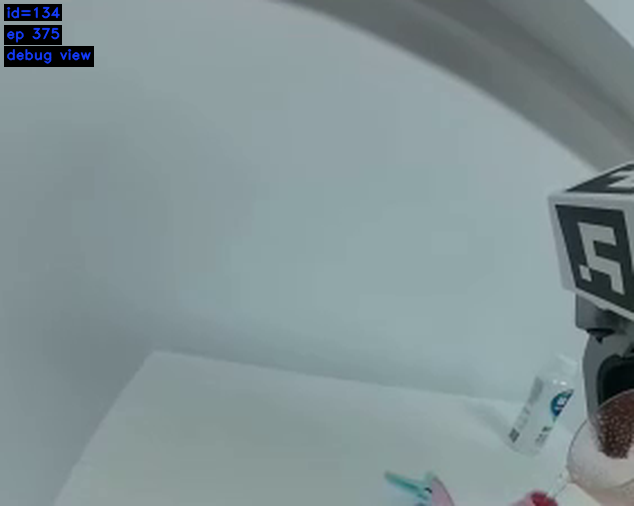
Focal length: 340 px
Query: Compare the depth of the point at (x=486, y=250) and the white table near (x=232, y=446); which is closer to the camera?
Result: the white table near (x=232, y=446)
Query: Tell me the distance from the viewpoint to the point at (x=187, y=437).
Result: 36 cm
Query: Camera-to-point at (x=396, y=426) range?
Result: 45 cm
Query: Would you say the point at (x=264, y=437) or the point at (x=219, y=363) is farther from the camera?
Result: the point at (x=219, y=363)
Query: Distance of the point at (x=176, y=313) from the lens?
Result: 59 cm
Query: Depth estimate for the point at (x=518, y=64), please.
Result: 54 cm
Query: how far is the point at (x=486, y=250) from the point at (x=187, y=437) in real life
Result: 57 cm
